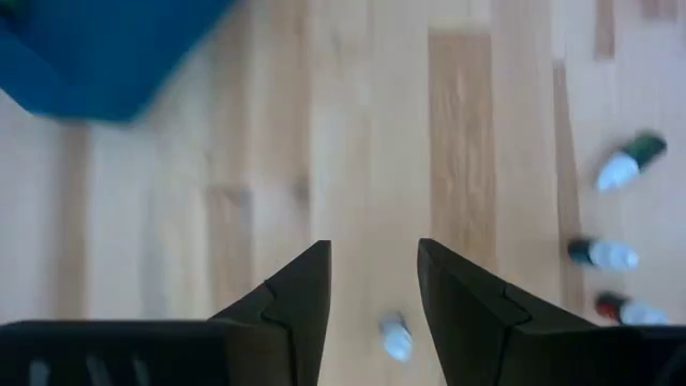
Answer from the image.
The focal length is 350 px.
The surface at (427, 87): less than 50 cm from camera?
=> yes
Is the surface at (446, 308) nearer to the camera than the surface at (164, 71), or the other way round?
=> the surface at (446, 308)
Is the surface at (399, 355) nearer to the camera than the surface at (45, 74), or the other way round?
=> the surface at (399, 355)
